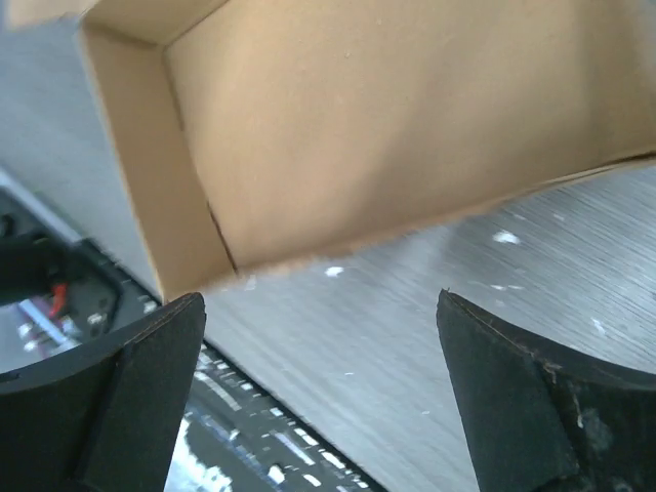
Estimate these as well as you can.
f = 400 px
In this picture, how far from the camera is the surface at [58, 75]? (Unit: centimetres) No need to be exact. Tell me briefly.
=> Along the camera's viewing axis, the surface at [58, 75] is 35 cm out.
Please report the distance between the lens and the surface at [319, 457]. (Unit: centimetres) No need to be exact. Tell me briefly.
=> The surface at [319, 457] is at a depth of 30 cm.
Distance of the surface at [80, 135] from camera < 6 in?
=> no
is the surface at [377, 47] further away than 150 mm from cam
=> yes
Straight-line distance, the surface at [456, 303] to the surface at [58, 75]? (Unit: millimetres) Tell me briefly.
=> distance from the surface at [456, 303] to the surface at [58, 75] is roughly 389 mm
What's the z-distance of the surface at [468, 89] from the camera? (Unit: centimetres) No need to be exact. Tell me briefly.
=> The depth of the surface at [468, 89] is 21 cm.
